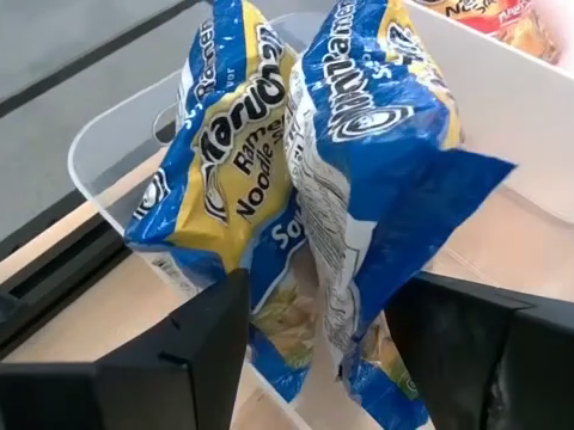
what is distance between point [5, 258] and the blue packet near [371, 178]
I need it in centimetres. 18.5 centimetres
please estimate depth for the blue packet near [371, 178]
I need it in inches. 2.8 inches
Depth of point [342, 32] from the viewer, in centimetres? 9.6 centimetres
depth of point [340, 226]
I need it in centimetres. 8.6 centimetres
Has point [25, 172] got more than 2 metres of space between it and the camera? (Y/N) N
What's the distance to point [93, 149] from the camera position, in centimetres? 14.9 centimetres
